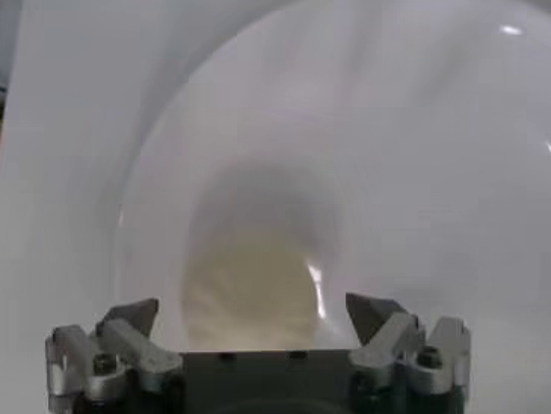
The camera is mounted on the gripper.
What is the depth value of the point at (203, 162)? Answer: I'd estimate 11.1 inches.
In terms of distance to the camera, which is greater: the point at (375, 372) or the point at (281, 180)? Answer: The point at (281, 180).
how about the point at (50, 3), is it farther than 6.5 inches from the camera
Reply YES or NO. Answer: YES
